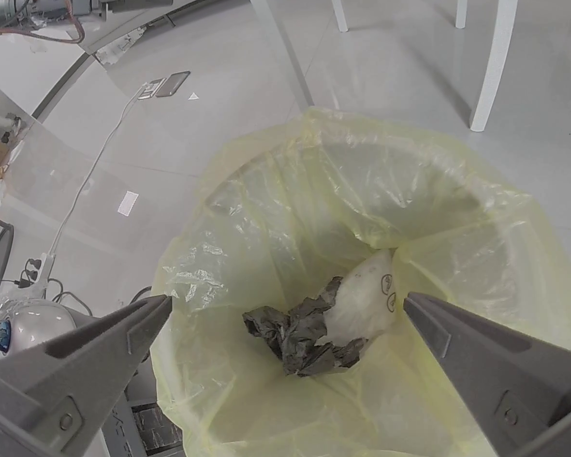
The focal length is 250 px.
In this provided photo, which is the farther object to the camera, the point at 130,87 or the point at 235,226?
the point at 130,87

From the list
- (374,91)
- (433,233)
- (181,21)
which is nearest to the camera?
(433,233)

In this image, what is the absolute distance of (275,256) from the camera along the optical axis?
224 mm

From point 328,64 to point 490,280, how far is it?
0.621 metres

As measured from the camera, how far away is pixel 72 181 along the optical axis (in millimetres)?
849

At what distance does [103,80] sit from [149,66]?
637 millimetres

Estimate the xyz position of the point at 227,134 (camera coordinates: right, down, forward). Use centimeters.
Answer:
(-14.6, -23.2, 58.6)

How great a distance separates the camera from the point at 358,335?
269 millimetres

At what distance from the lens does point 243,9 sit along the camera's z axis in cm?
92.1

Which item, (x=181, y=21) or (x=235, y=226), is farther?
(x=181, y=21)

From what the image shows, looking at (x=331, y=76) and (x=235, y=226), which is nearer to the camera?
(x=235, y=226)

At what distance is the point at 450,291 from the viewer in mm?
151

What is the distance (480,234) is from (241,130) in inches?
22.18

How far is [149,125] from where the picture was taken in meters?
0.762

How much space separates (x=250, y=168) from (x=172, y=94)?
0.841 m

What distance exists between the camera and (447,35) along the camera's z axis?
0.441m

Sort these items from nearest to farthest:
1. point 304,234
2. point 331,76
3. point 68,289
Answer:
point 304,234 < point 331,76 < point 68,289

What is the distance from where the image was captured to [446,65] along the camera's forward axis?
41.8 cm

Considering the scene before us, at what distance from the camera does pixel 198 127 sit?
0.641 meters

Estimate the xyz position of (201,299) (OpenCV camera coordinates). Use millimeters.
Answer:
(-60, 52, 178)

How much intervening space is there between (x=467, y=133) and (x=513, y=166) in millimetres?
98

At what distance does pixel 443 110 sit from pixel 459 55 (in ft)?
0.636

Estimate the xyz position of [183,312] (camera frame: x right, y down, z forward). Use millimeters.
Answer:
(-67, 58, 163)
